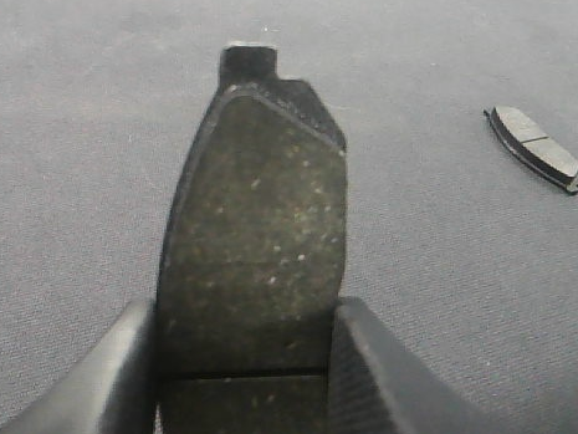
The distance from the camera to point (189, 10) exceeds that to point (354, 164) by 16 cm.
The distance from the camera to point (73, 75) exceeds that to point (225, 61) by 44 cm.
The distance from the camera to point (487, 96) exceeds that to point (100, 213) by 18 cm.
The camera is separated from point (282, 52) by 63 cm.
